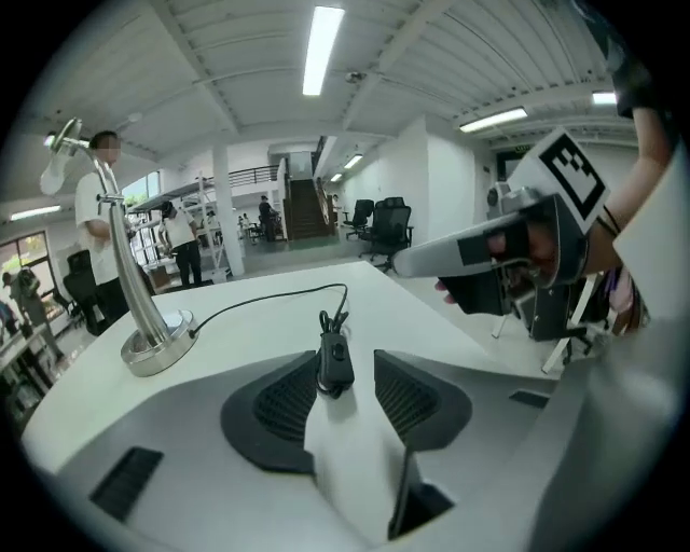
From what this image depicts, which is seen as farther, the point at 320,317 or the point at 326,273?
the point at 326,273

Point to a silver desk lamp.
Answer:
[126,281]

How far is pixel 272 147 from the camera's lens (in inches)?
213.55

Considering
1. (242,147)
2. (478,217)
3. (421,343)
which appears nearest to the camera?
(421,343)

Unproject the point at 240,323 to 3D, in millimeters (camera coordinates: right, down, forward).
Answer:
(-177, 84, 239)

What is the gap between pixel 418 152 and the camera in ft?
8.167

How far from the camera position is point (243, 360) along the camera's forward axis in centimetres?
17.0

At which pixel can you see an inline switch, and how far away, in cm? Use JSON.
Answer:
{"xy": [335, 363], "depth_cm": 13.5}

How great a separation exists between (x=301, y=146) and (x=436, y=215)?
6.284 meters

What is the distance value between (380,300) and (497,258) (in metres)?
0.212

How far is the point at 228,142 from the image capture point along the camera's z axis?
82.85 inches

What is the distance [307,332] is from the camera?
22.2cm

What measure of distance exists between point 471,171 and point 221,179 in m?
4.963

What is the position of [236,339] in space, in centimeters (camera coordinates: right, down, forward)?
(-16.3, 9.7, 20.5)

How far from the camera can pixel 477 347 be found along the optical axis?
6.36 inches

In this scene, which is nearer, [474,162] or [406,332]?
[406,332]

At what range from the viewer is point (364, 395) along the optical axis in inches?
5.15

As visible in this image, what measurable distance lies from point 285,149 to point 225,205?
16.674ft

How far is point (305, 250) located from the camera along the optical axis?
3.385 m
